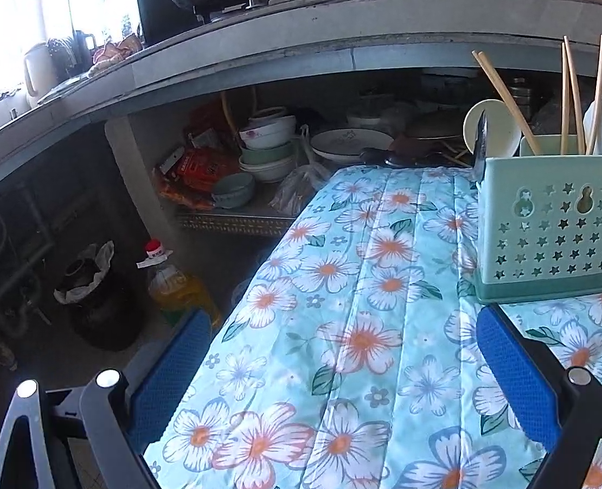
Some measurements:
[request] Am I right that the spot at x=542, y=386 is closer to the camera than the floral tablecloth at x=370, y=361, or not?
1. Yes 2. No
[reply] 1
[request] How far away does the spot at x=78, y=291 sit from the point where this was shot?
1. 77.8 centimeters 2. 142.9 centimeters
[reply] 1
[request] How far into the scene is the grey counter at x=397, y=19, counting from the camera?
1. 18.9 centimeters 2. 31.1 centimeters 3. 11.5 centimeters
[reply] 2
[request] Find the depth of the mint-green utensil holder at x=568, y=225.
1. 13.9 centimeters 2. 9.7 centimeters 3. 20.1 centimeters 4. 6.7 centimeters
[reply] 3
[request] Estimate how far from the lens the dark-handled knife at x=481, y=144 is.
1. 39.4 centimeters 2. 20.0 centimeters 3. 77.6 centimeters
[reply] 2
